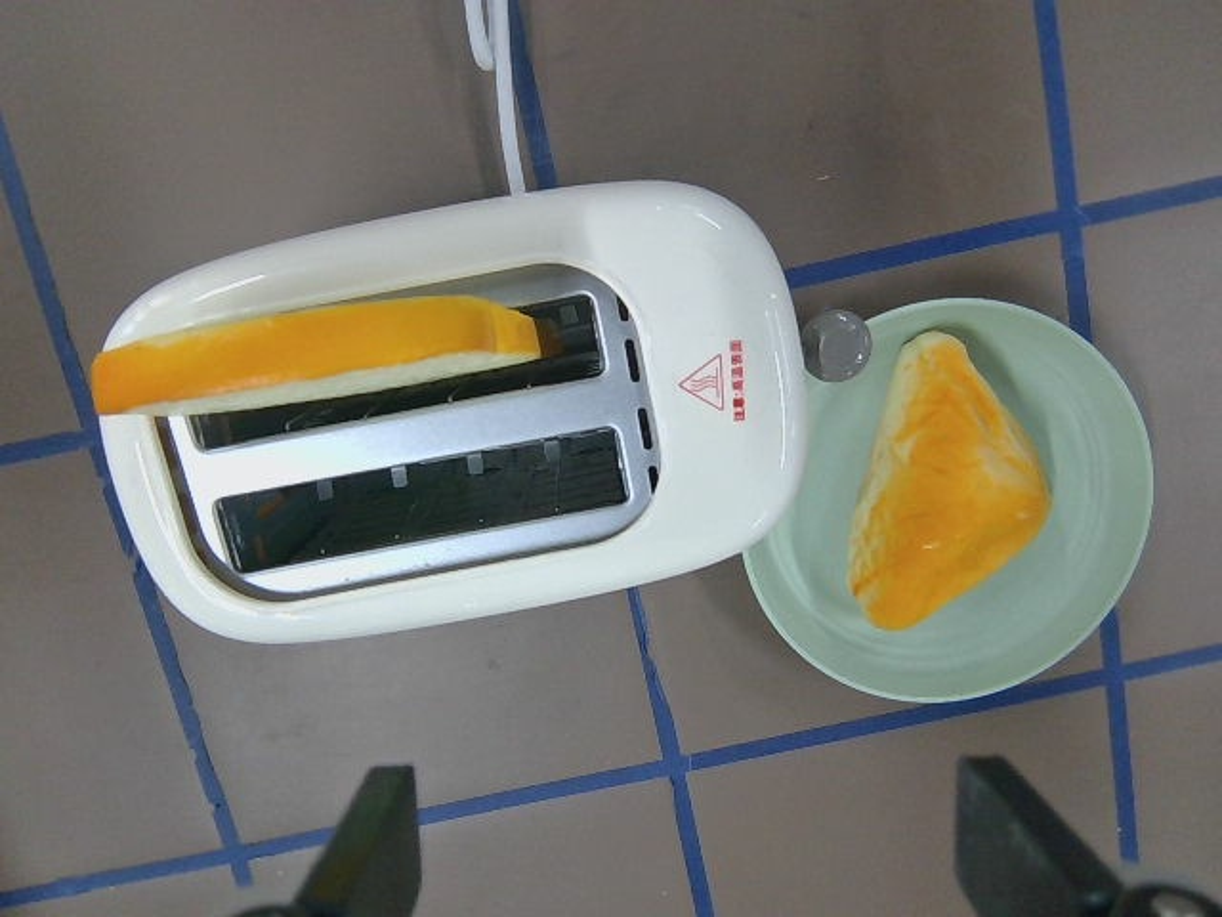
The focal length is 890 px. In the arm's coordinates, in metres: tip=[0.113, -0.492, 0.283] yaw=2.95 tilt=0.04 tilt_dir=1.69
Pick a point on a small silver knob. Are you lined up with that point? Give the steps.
Small silver knob: pixel (837, 346)
Spot straight below the gripper: (648, 579)
Gap right in the picture ≈ 0.064 m
Gap up in the picture ≈ 0.073 m
Picture right, in the arm's axes = (cos(yaw), sin(yaw)) = (cos(2.95), sin(2.95)) = (-0.982, 0.190)
Picture up, in the arm's axes = (-sin(yaw), cos(yaw)) = (-0.190, -0.982)
Move = gap right × picture right + gap up × picture up = 0.064 × (-0.982, 0.190) + 0.073 × (-0.190, -0.982) = (-0.077, -0.060) m
New position = tip + move = (0.113, -0.492) + (-0.077, -0.060) = (0.036, -0.552) m
Distance to move = √((-0.077)² + (-0.060)²) = 0.098 m
Lined up (within 0.02 m)? 0.098 ≥ 0.02, so no
